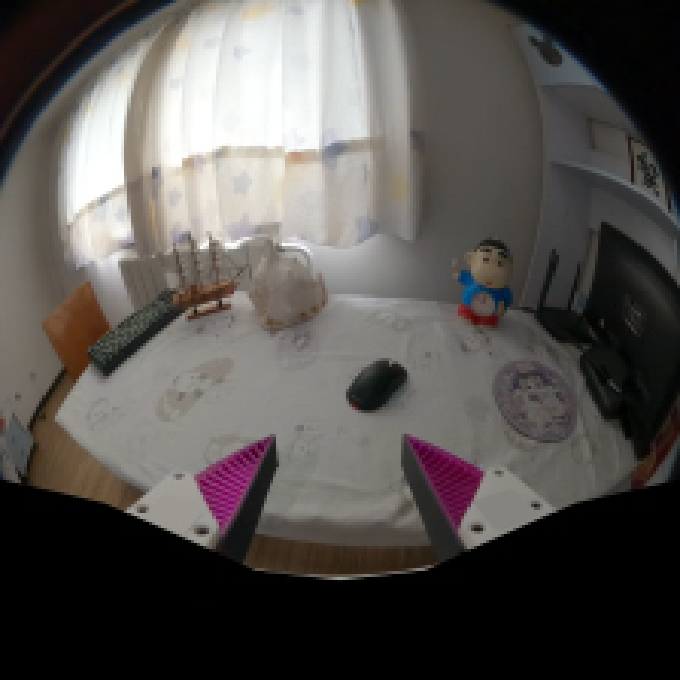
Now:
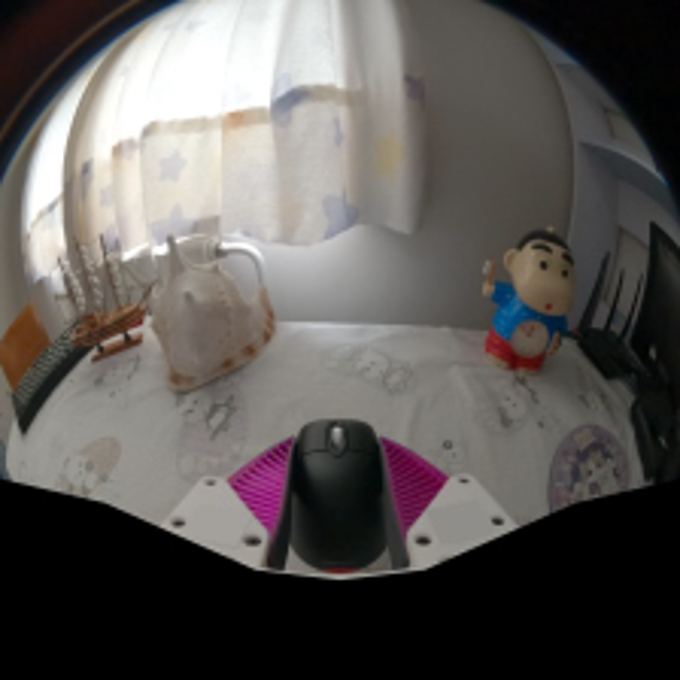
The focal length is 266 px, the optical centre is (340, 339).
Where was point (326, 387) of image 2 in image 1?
[361, 327]
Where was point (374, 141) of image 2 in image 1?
[389, 176]
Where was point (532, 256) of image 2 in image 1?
[480, 255]
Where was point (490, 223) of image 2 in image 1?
[472, 231]
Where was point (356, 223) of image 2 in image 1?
[377, 232]
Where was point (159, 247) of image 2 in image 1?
[231, 243]
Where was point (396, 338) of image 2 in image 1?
[401, 305]
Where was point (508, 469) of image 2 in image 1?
[464, 370]
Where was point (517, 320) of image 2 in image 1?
[473, 293]
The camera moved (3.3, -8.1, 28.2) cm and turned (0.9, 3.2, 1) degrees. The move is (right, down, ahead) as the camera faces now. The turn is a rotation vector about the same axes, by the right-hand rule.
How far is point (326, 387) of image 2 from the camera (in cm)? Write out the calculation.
Same point in image 1: (361, 327)
Lens distortion: small
Without the rotation = (361, 327) rotated by (-0.9, -3.2, -1) degrees = (346, 331)
Shift in y = 331 - 387 = -56 px
Pixels from centre = 331 - 339 = -8 px
Depth = (focal length * move down - pixels from centre * move ahead) / shift = (266 * (-8.1) - (-8) * 28.2) / (-56) = (-2154.6 - (-225.6)) / (-56) = -1929 / (-56) = 34.4 cm
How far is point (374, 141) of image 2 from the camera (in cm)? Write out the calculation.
Same point in image 1: (389, 176)
Lens distortion: too large to triangulate
Estimated depth ~ 44.3 cm
